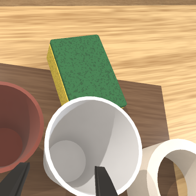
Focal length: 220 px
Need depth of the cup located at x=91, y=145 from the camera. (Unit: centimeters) 24.3 centimeters, roughly.
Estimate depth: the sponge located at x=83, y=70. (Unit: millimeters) I'd say 265 millimeters.
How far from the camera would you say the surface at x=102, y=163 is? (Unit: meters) It's about 0.220 meters away.
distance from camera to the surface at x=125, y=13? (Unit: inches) 15.4 inches, roughly.
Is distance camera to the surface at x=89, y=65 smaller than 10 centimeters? Nope.
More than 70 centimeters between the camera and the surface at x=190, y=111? Nope.
